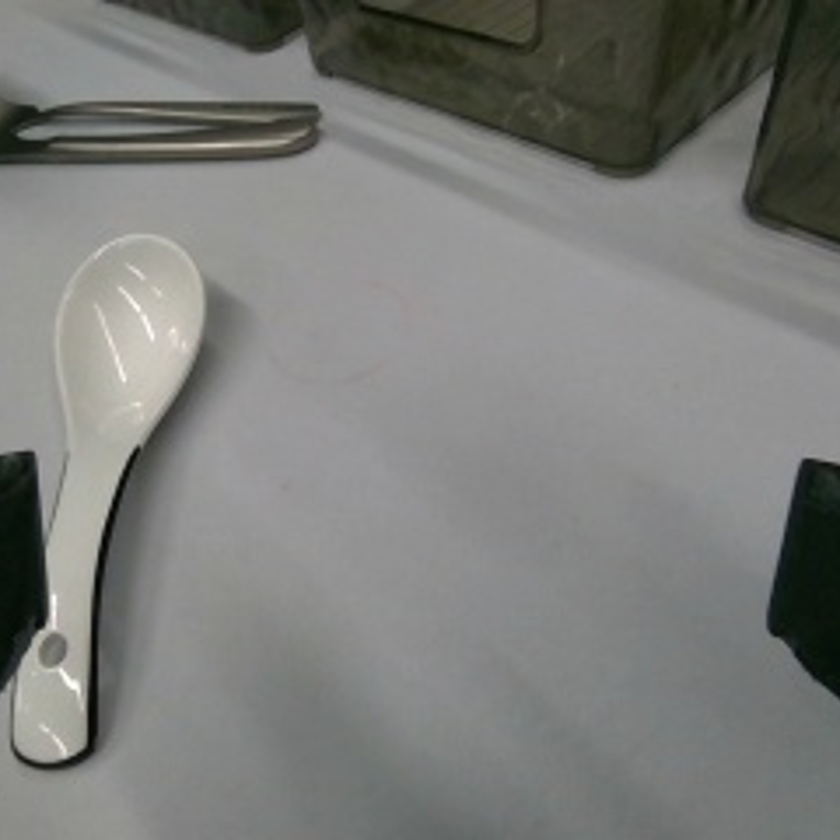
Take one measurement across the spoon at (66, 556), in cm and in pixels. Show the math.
Actual size ≈ 13.0 cm
Edges: (15, 751), (152, 237)
Apparent size = √((152 - 15)² + (751 - 237)²) = 532 px
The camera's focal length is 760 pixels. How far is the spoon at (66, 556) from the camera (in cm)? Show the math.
Depth = focal length × actual size / apparent size = 760 × 13.0 / 532 = 18.6 cm
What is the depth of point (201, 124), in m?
0.294
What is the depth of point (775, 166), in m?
0.189
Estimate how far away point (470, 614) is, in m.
0.147
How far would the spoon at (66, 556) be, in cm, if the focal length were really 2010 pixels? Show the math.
Depth = focal length × actual size / apparent size = 2010 × 13.0 / 532 = 49.1 cm
